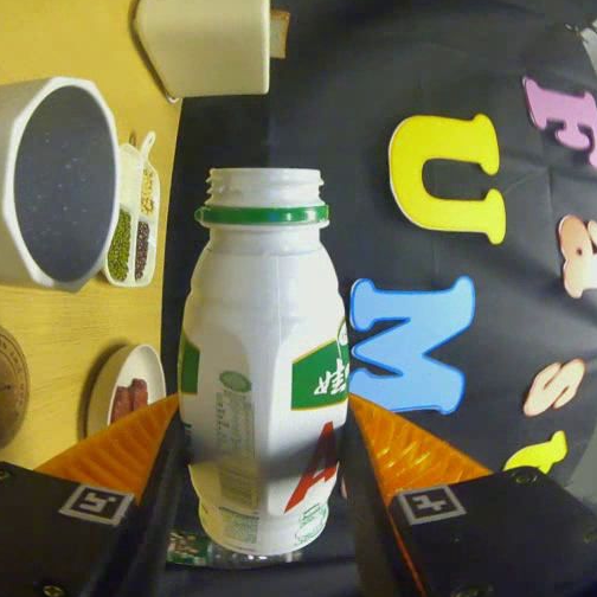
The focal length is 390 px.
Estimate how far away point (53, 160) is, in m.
0.124
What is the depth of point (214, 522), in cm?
11.6
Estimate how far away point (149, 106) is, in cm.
48.2
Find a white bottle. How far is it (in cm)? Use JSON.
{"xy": [263, 377], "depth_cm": 9.6}
